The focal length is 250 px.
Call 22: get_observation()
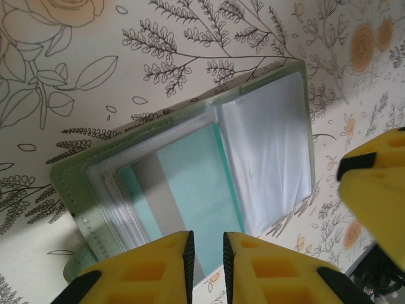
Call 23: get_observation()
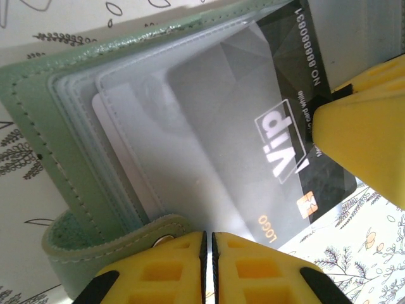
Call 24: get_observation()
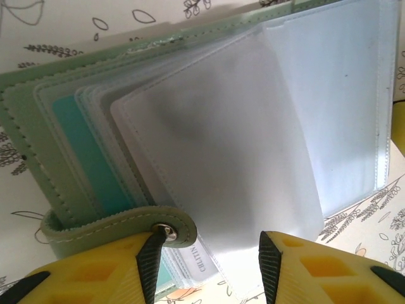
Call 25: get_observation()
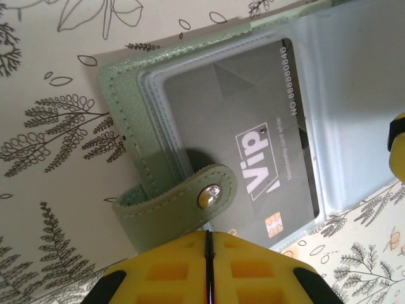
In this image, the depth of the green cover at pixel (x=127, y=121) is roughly 8.1 centimetres.
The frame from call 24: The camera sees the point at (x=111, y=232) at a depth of 8.2 centimetres.
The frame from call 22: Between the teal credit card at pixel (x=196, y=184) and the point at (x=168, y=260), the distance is 6.4 centimetres.
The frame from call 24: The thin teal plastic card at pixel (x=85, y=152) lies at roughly 7.9 centimetres from the camera.
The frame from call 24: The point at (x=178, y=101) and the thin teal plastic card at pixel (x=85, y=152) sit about 3.4 centimetres from each other.
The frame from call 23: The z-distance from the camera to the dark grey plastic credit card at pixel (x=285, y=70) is 8.8 centimetres.
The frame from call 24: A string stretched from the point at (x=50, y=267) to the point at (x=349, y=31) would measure 13.0 centimetres.
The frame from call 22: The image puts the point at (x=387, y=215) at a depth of 9.6 centimetres.
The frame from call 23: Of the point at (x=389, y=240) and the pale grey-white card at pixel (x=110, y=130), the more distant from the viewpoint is the point at (x=389, y=240).
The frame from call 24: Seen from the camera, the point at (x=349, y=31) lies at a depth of 9.6 centimetres.
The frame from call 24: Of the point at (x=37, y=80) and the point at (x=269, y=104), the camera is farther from the point at (x=269, y=104).
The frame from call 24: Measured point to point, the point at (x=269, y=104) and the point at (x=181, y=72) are 3.5 centimetres apart.
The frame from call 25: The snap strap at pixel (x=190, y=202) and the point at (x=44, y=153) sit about 4.9 centimetres from each other.
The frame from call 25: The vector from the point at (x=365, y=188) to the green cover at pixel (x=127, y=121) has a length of 12.7 centimetres.
